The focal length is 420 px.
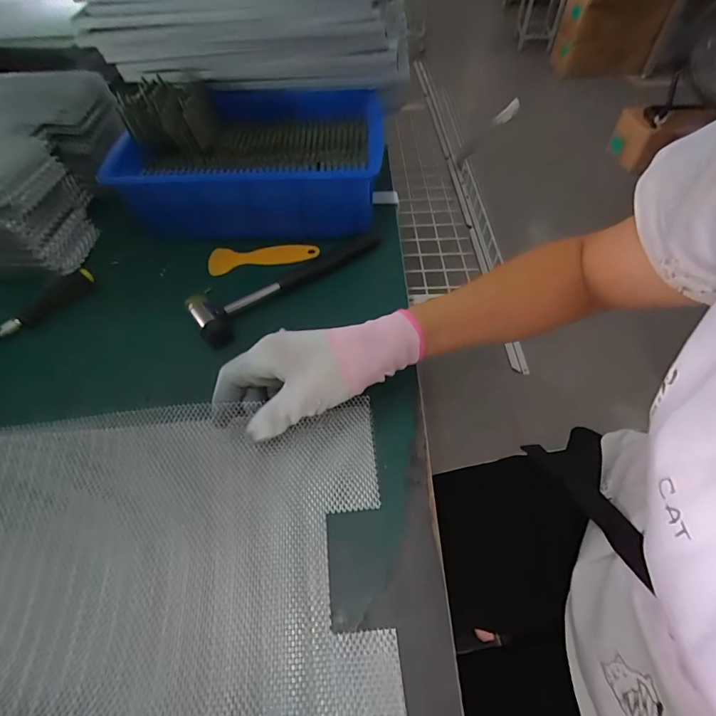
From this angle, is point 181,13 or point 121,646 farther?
point 181,13

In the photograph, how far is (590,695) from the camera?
1.087 ft

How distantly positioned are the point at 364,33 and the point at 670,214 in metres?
0.391

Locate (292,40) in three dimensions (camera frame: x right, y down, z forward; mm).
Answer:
(-73, -356, 466)

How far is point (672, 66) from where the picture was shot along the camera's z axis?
1998mm

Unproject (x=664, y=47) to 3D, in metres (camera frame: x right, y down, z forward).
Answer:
(1.409, -1.428, 1.912)

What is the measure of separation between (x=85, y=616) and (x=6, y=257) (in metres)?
0.377

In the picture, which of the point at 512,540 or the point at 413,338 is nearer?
the point at 413,338

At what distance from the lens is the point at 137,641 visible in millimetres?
259

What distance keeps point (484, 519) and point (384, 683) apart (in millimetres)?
271

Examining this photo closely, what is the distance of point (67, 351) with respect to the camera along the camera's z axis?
1.443 feet

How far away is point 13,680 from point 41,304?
13.38 inches

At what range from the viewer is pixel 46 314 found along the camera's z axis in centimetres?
43.1

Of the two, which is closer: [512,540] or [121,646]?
[121,646]

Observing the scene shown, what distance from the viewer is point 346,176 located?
42.3 centimetres

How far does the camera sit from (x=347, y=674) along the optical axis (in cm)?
24.9

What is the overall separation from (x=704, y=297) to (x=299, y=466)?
0.300 metres

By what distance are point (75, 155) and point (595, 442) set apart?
700 mm

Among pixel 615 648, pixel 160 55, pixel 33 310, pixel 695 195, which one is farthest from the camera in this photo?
pixel 160 55

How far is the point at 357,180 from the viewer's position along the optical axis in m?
0.427

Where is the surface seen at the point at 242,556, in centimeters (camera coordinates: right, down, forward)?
(-8.1, 13.8, 29.0)

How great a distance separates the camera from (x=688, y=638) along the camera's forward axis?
0.731 feet

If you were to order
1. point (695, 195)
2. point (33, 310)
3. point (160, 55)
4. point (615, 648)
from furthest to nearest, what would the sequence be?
point (160, 55) > point (33, 310) > point (615, 648) > point (695, 195)
